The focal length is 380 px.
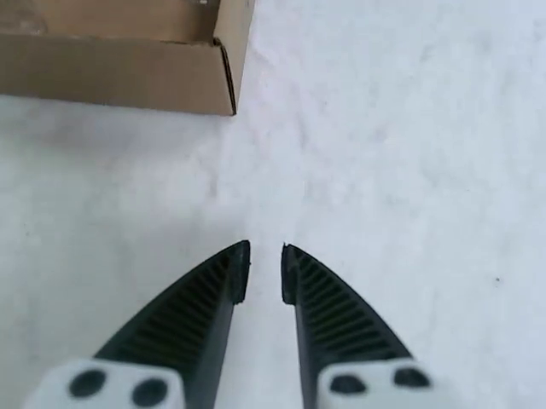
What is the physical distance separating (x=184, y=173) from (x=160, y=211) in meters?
0.02

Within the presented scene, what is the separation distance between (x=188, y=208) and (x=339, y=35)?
0.441 feet

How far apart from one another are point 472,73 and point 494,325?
5.38 inches

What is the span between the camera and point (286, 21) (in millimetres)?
228

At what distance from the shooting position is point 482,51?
22.3 centimetres

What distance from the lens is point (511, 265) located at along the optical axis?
18.4cm

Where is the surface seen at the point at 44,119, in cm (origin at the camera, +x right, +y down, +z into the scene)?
(-12.2, -4.4, 19.9)

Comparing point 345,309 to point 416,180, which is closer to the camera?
point 345,309

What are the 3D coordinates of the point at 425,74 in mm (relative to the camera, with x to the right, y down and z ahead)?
(82, -73, 217)

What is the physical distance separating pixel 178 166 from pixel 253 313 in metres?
0.08

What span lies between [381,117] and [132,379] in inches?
6.98

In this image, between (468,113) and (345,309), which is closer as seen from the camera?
(345,309)

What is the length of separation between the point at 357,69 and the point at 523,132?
0.10 metres

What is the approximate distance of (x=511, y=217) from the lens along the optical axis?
0.628ft

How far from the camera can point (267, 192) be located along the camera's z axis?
191 millimetres

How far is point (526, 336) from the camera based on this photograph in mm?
173

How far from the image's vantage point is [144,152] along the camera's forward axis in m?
0.20

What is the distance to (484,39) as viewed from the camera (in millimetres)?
226

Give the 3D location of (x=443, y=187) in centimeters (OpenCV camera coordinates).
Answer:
(8.2, -0.9, 19.5)

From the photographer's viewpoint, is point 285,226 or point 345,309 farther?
point 285,226

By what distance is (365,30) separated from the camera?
0.747ft
